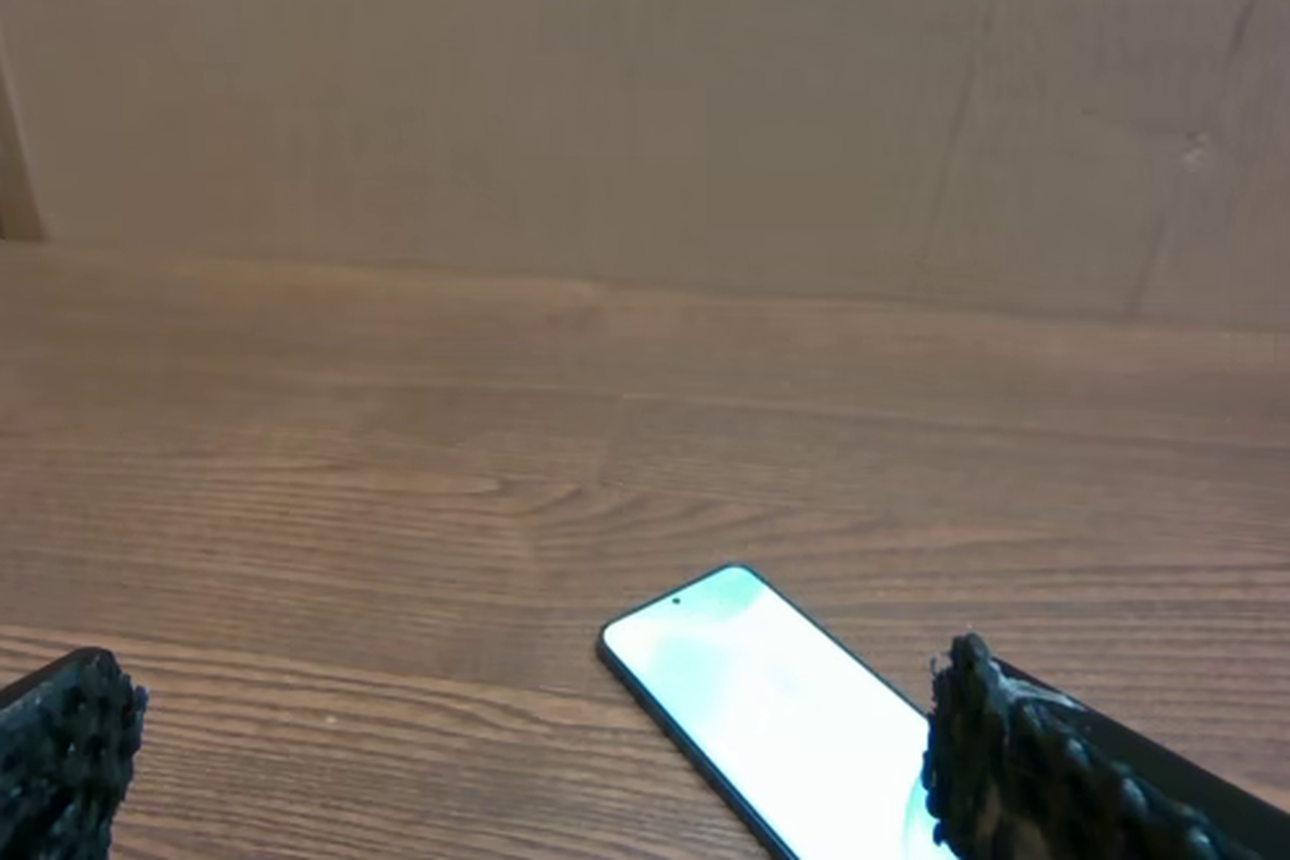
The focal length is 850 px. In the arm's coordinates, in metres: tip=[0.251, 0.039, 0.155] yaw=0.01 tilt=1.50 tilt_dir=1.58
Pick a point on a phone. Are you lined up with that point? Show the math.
Phone: at (796, 731)
Spot straight below the gripper: below the image
Gap right in the image ~ 0.090 m
Gap up in the image ~ 0.120 m
Image right, in the arm's axes = (cos(yaw), sin(yaw)) = (cos(0.01), sin(0.01)) = (1.000, 0.010)
Image up, in the arm's axes = (-sin(yaw), cos(yaw)) = (-0.010, 1.000)
Move = gap right * image right + gap up * image up = 0.090 * (1.000, 0.010) + 0.120 * (-0.010, 1.000) = (0.089, 0.121) m
Goal = tip + move = (0.251, 0.039) + (0.089, 0.121) = (0.340, 0.160) m
Distance to move = sqrt(0.089**2 + 0.121**2) = 0.150 m
Lined up (within 0.02 m)? 0.150 >= 0.02, so no
